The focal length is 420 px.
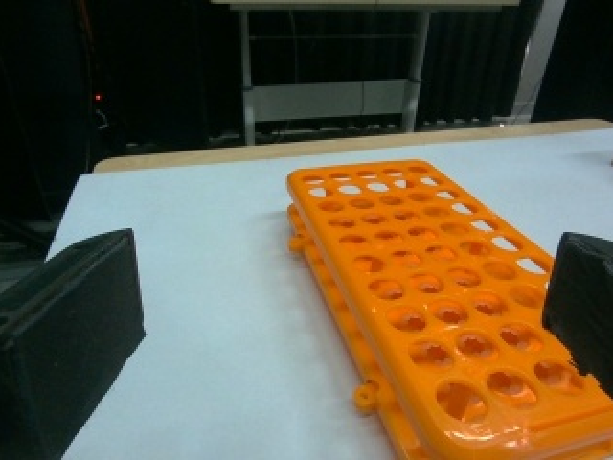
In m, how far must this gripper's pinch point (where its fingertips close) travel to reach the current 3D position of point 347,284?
0.107

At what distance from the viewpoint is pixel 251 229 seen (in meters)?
0.352

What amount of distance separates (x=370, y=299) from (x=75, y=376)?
155mm

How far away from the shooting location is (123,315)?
0.079m

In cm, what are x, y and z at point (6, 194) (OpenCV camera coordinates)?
(-93.2, -11.0, 127.5)

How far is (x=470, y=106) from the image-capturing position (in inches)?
100.20

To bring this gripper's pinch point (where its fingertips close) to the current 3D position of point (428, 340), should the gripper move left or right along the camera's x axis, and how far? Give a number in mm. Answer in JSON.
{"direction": "right", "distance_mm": 45}

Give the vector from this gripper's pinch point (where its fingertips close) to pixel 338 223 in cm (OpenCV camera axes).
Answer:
(1.2, -1.2, 16.0)

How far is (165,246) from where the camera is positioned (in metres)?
0.327

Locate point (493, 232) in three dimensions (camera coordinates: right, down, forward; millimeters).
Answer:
(117, 2, 261)

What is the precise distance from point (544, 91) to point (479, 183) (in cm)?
129.4

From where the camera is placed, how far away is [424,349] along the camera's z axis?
18.2 cm

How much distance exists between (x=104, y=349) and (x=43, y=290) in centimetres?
1.6

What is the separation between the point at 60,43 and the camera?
3.960 ft

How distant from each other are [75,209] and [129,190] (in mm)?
52

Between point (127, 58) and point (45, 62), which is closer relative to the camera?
point (45, 62)

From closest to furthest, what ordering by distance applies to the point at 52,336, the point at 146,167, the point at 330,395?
the point at 52,336 → the point at 330,395 → the point at 146,167

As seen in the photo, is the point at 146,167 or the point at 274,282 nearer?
the point at 274,282

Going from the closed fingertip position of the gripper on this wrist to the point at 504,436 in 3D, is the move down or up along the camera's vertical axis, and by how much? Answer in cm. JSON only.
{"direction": "down", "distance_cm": 6.5}

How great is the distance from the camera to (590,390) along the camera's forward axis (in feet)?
0.537

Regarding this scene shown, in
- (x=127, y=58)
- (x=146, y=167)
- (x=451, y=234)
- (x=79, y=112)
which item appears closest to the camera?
(x=451, y=234)

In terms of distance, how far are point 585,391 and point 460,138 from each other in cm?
50.6

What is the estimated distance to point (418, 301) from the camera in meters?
0.204

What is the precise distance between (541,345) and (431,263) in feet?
0.222

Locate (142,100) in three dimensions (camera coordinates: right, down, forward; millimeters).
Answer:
(-720, -568, 1817)

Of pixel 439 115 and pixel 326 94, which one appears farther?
pixel 439 115

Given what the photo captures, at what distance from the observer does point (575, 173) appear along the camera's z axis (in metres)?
0.464
